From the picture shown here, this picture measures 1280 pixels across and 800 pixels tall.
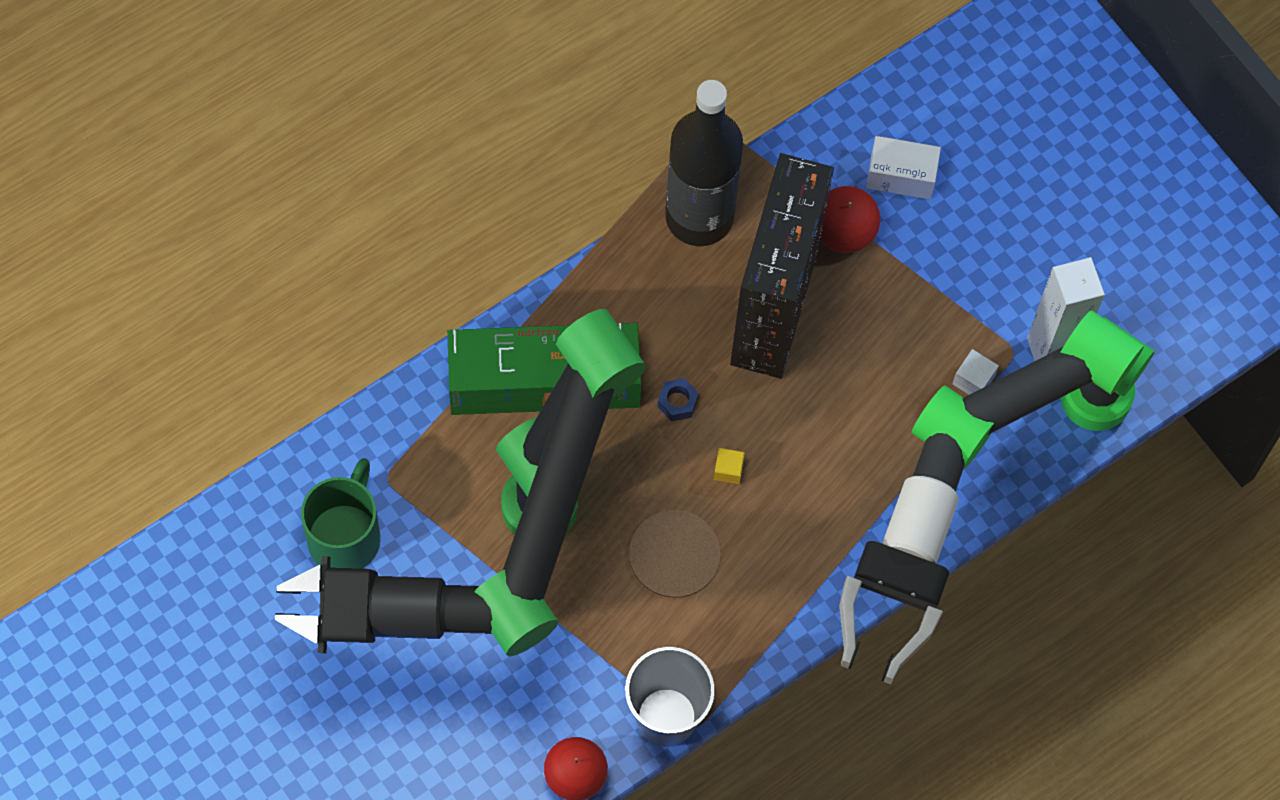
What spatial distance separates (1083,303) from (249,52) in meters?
1.421

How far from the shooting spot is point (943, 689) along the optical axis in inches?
156.24

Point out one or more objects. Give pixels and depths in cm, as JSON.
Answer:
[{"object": "box", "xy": [903, 167], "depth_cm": 349.8}, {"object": "nut", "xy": [677, 388], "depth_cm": 343.3}]

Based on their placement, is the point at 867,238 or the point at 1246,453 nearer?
the point at 867,238

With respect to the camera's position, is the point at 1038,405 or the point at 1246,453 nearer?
the point at 1038,405

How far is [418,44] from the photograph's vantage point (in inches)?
168.02

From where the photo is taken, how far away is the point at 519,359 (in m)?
3.377

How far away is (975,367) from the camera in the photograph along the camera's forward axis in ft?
11.246

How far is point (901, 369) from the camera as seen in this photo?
3.461 meters

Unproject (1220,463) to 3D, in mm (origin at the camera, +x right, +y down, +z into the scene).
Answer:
(741, 81, 4083)

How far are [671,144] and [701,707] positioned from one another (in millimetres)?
586

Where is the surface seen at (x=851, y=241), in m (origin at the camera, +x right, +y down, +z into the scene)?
(0.229, -0.171, 3.460)

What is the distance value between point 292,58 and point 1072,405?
4.362 feet

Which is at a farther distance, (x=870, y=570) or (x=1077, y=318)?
(x=1077, y=318)

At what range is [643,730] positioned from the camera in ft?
10.695

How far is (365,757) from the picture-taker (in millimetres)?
3297

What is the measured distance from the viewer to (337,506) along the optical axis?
3388 millimetres

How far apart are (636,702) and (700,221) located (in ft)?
1.745
